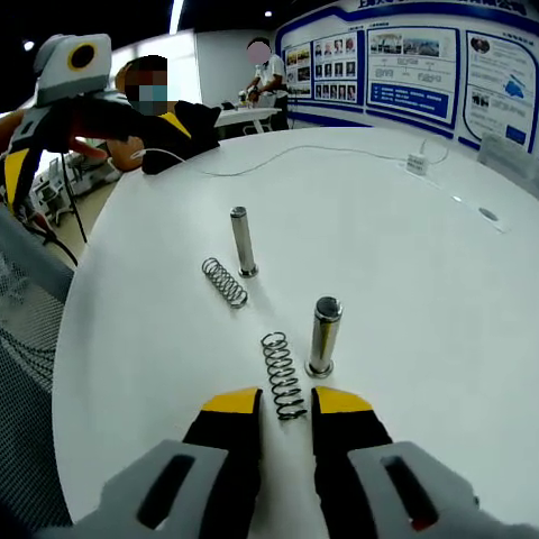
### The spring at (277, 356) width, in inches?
approx. 0.6in

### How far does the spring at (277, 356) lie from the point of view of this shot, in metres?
approx. 0.138m

